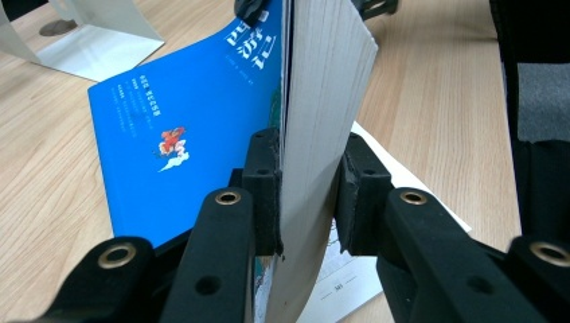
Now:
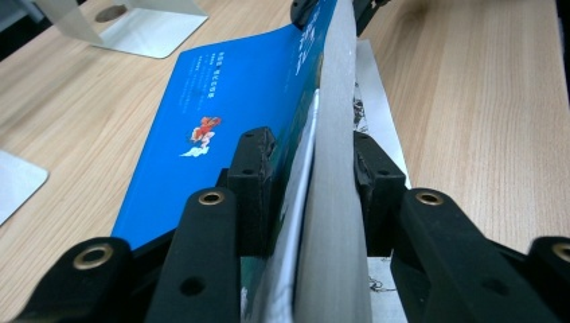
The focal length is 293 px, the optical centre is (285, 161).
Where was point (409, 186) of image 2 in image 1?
hidden
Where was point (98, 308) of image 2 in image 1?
on the gripper
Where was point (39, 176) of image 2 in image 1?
out of view
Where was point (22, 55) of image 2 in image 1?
out of view
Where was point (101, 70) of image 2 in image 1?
[37, 92]
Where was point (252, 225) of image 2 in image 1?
on the gripper
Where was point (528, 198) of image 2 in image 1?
hidden
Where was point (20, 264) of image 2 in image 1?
out of view
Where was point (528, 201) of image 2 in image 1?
hidden
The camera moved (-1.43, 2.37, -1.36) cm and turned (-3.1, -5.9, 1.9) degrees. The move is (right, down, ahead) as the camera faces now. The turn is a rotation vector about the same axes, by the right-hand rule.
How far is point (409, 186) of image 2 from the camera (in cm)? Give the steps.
Same point in image 1: hidden, so can't triangulate
Depth ~ 18.1 cm
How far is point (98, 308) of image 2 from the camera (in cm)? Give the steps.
Same point in image 1: it moves with the camera, so can't triangulate
Depth ~ 4.8 cm
